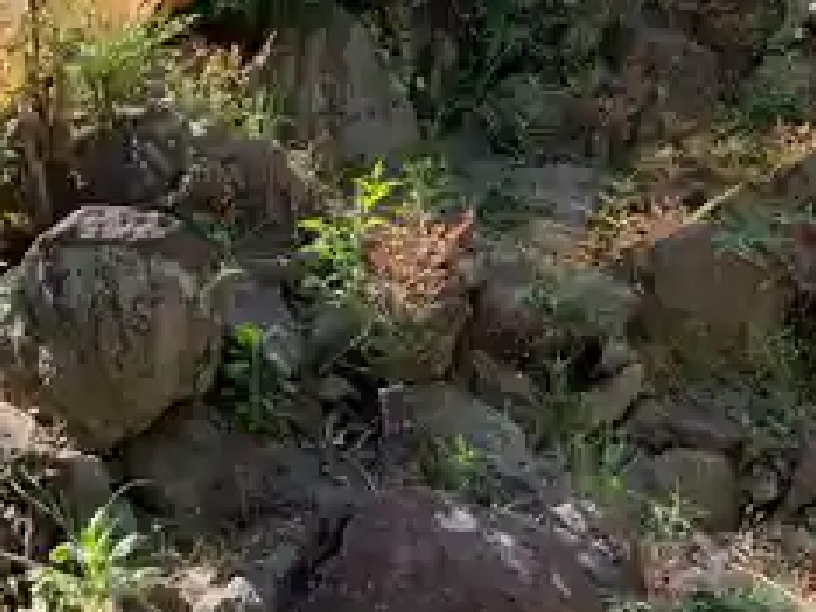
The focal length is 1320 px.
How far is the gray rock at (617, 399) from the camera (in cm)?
396.3
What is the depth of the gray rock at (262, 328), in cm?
354.3
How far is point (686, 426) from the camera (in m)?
4.020
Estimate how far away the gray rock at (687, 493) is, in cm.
382.0
